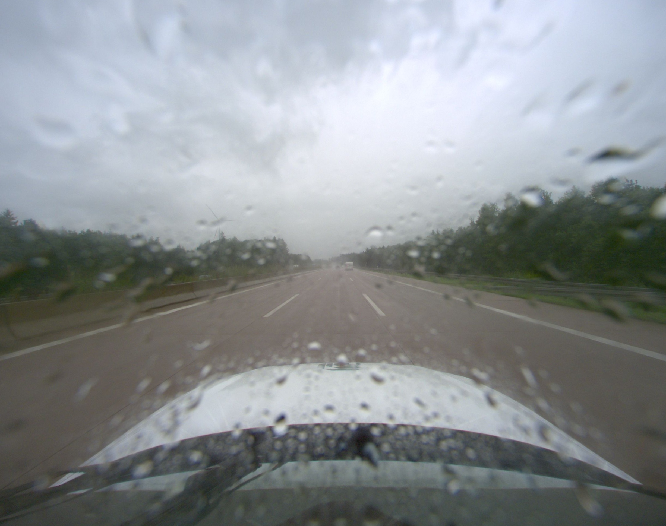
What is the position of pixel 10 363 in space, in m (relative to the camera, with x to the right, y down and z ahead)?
(-5.26, 1.61, 4.34)

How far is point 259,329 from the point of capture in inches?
249

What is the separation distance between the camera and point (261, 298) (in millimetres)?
12792

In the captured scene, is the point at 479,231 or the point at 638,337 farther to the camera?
the point at 479,231

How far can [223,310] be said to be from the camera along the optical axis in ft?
29.8

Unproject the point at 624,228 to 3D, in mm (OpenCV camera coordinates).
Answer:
(28768, -3293, 25667)

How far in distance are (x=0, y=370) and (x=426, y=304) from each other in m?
10.0

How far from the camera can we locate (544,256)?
33992 millimetres

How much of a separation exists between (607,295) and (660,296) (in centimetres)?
138

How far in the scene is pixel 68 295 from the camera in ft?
24.4

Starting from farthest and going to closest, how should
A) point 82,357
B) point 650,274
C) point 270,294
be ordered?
point 650,274, point 270,294, point 82,357

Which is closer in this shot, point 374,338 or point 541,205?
point 374,338

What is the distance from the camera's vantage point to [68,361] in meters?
4.34

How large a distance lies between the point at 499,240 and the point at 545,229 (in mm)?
6499

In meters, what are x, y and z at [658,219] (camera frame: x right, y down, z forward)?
(27.78, -3.65, 22.21)

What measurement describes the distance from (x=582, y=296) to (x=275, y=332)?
34.8ft

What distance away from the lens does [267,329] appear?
6.41 m

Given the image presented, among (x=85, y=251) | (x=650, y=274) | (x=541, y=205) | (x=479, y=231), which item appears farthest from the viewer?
(x=85, y=251)

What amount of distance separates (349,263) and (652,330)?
72.0 meters

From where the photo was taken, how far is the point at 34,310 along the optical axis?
6130 millimetres

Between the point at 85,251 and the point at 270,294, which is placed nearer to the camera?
the point at 270,294

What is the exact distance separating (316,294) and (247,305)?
4.37 metres

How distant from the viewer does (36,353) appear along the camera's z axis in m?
4.84
